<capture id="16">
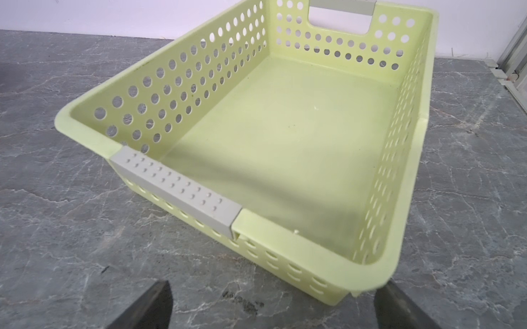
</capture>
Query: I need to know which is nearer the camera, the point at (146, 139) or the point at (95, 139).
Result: the point at (95, 139)
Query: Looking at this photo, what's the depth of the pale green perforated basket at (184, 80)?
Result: 23.6 centimeters
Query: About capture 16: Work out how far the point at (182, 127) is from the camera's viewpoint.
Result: 25.1 centimeters
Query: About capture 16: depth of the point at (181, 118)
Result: 24.8 centimeters
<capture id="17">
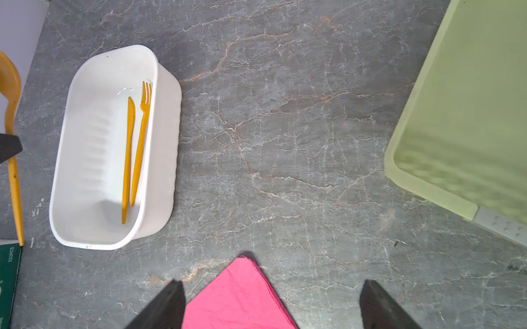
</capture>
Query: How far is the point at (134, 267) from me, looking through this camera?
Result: 35.1 centimeters
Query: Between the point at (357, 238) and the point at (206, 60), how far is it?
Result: 30.5 centimeters
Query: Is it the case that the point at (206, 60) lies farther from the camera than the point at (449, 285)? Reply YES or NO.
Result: YES
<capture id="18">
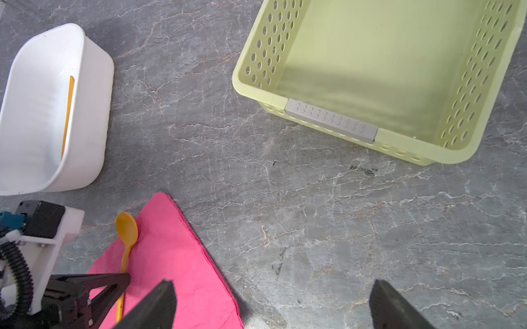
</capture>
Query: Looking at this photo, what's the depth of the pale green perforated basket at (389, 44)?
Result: 27.1 centimeters
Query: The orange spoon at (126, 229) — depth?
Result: 33.4 centimeters
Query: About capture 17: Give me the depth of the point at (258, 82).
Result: 32.3 centimeters
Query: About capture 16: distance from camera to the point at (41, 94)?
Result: 33.1 centimeters
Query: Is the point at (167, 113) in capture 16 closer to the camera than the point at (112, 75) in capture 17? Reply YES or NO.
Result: YES
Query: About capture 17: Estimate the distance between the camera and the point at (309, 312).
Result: 26.0 centimeters
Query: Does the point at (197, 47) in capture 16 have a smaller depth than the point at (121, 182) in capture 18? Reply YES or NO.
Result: YES
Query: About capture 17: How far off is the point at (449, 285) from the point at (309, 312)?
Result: 13.6 centimeters
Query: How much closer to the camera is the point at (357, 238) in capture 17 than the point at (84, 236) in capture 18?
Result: 12.3 centimeters
